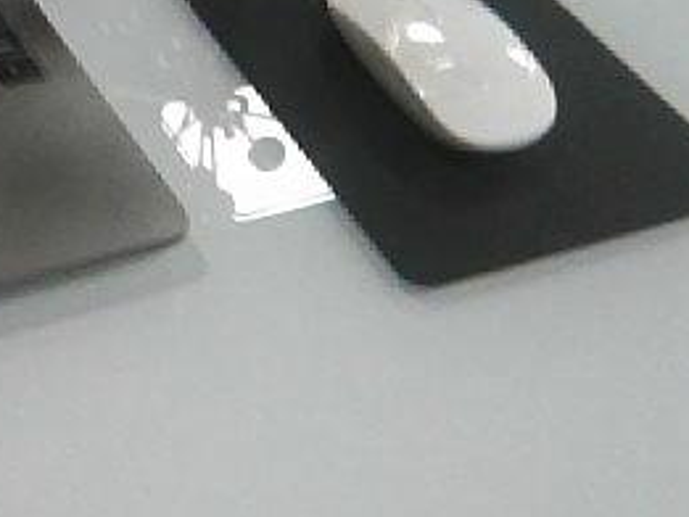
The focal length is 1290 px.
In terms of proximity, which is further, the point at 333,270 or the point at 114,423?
the point at 333,270

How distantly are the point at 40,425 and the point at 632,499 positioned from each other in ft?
0.585

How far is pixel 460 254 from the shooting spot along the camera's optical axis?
1.512 ft

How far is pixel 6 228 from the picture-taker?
416mm

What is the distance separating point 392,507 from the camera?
374 mm

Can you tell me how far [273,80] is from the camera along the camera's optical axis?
51.9 cm

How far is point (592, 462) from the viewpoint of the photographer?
0.402 metres

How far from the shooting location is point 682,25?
614mm

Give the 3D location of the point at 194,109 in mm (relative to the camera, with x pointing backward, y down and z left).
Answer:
(-498, -57, 58)

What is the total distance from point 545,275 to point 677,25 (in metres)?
0.204

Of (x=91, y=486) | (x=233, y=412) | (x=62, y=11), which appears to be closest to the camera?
(x=91, y=486)

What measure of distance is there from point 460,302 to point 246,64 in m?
0.145

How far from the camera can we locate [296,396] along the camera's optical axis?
0.399 m

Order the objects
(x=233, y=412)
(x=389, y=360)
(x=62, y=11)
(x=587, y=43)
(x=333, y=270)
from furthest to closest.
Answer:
(x=587, y=43) → (x=62, y=11) → (x=333, y=270) → (x=389, y=360) → (x=233, y=412)

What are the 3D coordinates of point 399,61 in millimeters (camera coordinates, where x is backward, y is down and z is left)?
(-505, -75, -21)

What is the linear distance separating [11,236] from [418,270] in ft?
0.454

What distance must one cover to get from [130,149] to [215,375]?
0.103 m

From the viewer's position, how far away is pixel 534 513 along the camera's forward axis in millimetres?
383

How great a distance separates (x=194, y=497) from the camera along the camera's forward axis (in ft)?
1.192

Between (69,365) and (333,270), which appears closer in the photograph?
(69,365)

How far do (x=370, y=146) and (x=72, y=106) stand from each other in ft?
0.371

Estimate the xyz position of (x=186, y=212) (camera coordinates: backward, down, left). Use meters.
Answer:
(-0.440, -0.016, 0.054)

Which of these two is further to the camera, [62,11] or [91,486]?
[62,11]
